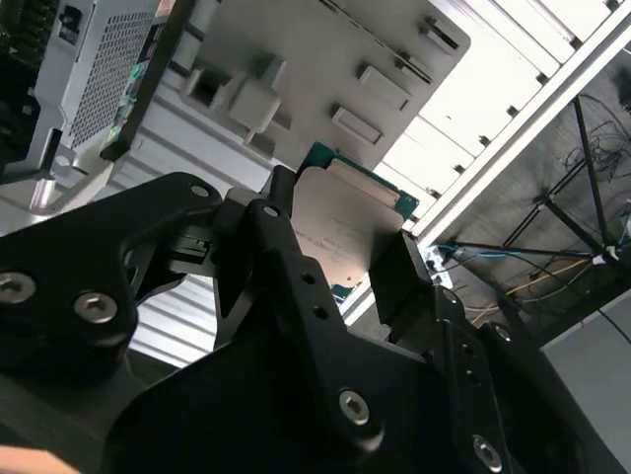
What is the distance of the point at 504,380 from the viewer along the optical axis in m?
0.10

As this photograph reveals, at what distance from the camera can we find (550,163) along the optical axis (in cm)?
132.3

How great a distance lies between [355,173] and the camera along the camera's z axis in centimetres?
13.6

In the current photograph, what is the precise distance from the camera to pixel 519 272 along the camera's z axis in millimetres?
1542

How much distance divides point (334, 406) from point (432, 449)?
2.2 centimetres

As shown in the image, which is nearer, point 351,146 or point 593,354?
point 351,146

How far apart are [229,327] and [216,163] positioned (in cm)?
37.2

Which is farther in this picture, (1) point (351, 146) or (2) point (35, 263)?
(1) point (351, 146)

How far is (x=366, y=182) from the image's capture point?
5.40 inches

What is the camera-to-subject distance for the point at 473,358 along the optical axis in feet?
0.29

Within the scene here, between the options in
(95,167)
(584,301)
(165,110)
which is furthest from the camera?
(584,301)

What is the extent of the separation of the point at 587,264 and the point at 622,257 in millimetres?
484

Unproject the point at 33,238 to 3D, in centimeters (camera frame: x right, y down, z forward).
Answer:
(-4.9, 0.1, 6.7)

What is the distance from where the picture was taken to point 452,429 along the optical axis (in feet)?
0.22

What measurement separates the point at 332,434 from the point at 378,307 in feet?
0.28

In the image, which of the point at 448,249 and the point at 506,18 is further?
the point at 448,249

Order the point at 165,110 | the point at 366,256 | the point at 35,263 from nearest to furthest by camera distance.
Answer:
1. the point at 35,263
2. the point at 366,256
3. the point at 165,110

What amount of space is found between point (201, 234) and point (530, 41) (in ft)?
1.36

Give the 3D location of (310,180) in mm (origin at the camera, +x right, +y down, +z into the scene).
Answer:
(-1, -19, 135)

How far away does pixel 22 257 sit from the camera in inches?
2.48

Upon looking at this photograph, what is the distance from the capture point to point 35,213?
284mm

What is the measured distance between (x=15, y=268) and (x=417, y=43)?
1.287ft

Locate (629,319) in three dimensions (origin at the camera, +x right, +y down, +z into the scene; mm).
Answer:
(975, 261, 1192)
